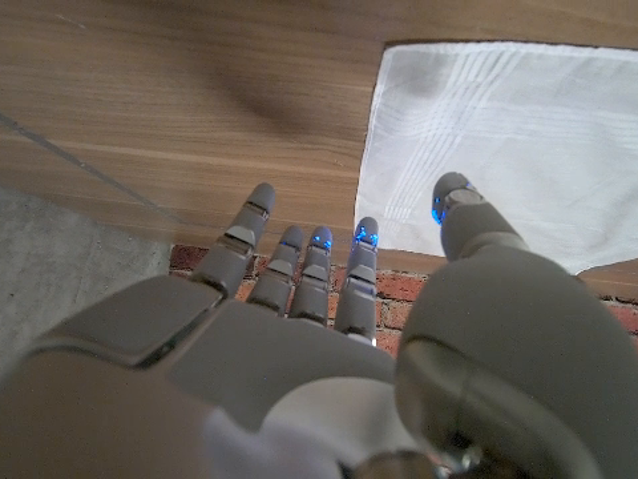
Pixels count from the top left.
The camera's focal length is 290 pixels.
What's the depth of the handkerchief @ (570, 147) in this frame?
19 centimeters
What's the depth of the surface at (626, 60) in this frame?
13 centimeters
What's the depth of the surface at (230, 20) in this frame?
14 centimeters
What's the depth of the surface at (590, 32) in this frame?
12 centimeters
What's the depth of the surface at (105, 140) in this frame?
28 centimeters
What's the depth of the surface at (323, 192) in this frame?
32 centimeters
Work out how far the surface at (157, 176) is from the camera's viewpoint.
35 centimeters
